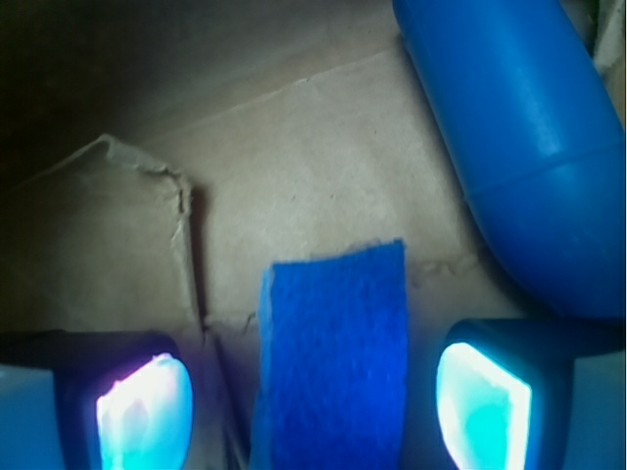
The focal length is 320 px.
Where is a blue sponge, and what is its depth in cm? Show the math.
Pixel: (331, 357)
Opposite edges: (261, 354), (408, 354)
Apparent size = 408 - 261 = 147 px
True size ≈ 2.9 cm
Depth = focal length * true size / apparent size = 320 * 2.9 / 147 = 6.3 cm
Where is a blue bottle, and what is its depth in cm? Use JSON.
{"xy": [534, 146], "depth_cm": 5.6}
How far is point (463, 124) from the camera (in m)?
0.065
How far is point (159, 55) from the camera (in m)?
0.089
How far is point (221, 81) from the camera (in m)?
0.093
